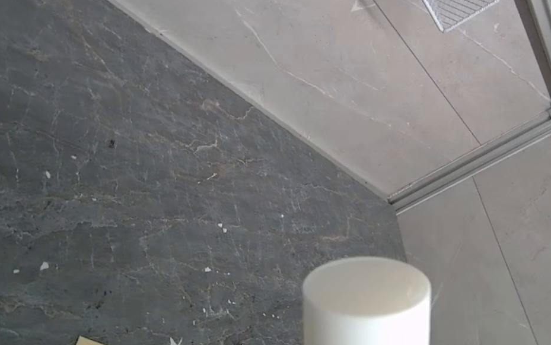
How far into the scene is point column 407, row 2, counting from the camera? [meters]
0.529 m
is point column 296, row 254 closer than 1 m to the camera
Yes
